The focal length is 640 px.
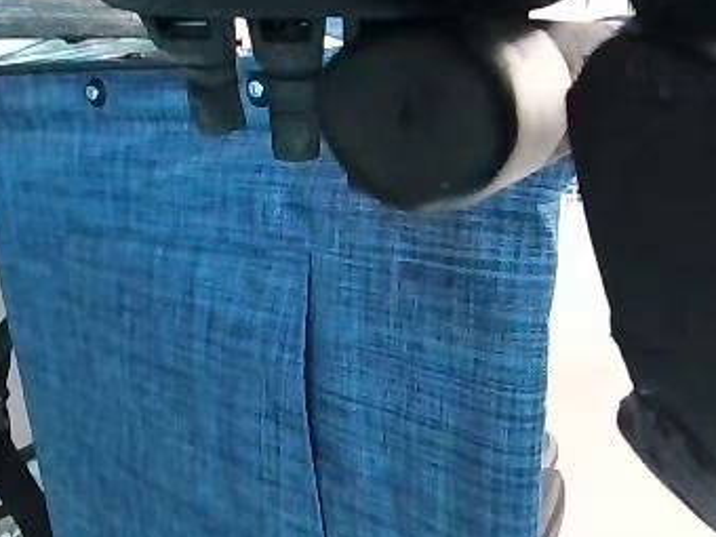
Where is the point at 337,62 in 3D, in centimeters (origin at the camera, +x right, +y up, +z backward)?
(-0.3, 3.0, -9.0)

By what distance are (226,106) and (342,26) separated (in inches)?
1.72

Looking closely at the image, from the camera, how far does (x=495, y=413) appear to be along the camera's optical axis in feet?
0.60

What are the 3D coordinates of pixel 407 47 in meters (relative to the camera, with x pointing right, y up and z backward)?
(0.006, 0.029, -0.082)

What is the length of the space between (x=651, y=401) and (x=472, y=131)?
39 mm

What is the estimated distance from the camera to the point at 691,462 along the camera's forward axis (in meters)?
0.07

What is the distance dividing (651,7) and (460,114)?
29mm

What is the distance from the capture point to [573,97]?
0.07m

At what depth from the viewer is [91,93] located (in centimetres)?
26.3

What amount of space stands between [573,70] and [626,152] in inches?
0.98

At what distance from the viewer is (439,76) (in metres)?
0.08

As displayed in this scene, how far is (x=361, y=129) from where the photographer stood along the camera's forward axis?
91 millimetres

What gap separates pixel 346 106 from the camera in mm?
91

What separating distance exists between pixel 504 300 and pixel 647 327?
0.10 meters

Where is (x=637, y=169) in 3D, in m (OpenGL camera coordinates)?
(0.028, 0.010, -0.064)

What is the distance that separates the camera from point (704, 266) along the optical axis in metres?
0.06

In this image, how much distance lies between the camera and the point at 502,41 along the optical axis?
7.9cm
